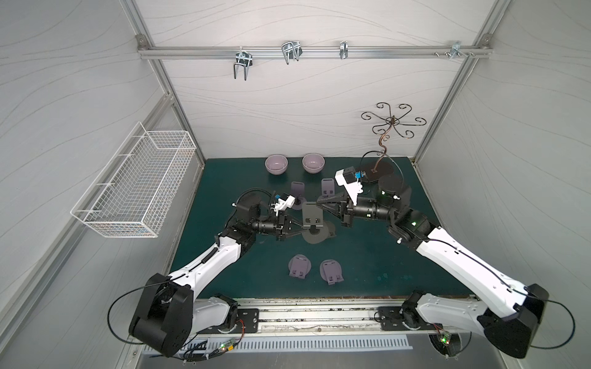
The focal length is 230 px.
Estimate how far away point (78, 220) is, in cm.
54.1
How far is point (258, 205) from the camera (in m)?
0.642
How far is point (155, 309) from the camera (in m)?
0.438
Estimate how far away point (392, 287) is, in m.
0.810
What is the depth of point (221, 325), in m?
0.632
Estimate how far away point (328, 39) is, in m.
0.819
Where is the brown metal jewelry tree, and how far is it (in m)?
(376, 170), 1.166 m
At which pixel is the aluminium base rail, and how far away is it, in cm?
(280, 318), 76.4 cm
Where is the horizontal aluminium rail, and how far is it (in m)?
(143, 52), 0.782 m
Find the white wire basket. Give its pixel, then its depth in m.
(135, 192), 0.704 m
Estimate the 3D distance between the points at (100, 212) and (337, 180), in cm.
62.9
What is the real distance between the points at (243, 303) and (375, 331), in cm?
46.2
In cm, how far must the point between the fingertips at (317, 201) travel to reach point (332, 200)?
4.9
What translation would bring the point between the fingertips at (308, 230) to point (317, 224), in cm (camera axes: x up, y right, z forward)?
3.0, 2.4, -5.3
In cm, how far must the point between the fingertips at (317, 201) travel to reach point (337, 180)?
10.4
